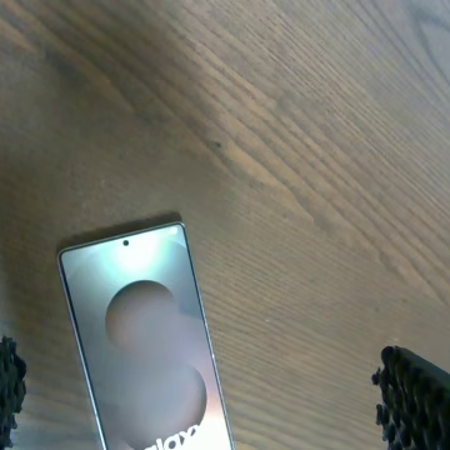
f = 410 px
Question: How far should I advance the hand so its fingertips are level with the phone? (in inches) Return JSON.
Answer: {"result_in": 4.7}

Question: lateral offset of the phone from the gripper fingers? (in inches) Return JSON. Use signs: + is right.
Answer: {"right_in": -1.6}

